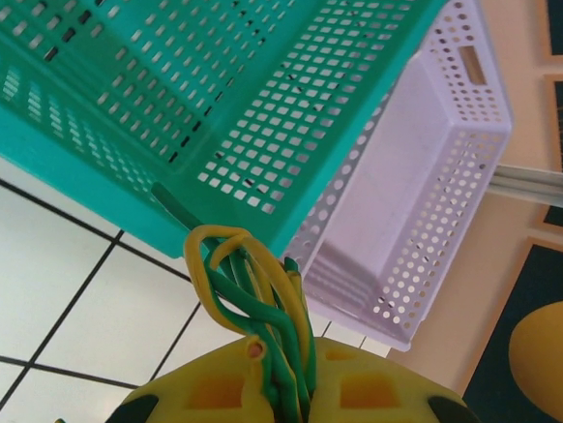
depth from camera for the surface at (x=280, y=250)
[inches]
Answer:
9.6 inches.
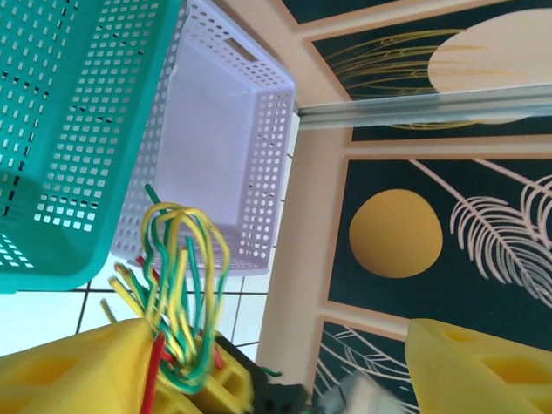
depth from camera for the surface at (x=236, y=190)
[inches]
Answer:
24.0 inches.
